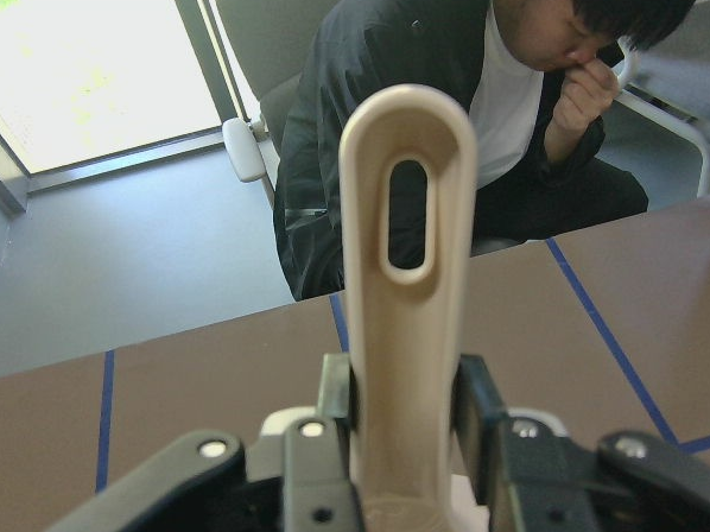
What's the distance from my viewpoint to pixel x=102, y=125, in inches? 84.2 inches
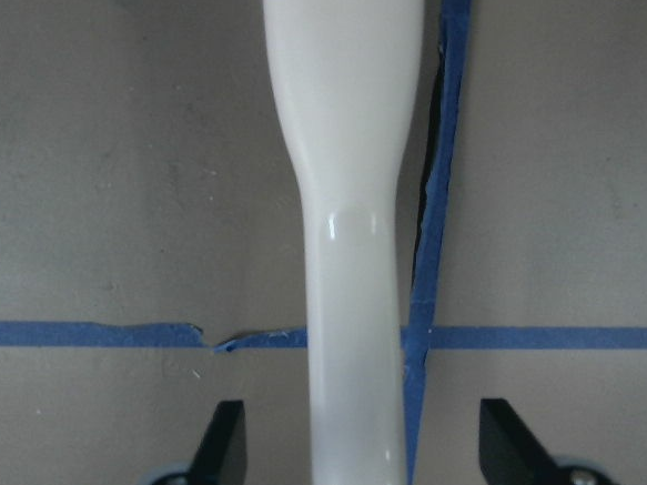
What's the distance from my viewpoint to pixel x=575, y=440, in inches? 8.8 inches
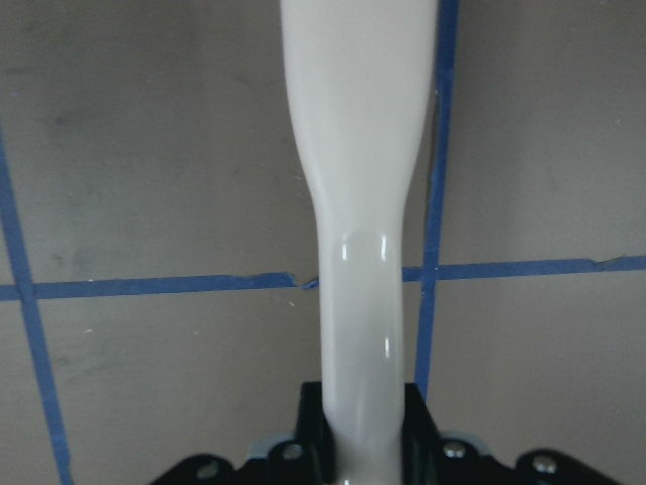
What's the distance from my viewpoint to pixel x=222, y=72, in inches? 9.5 inches
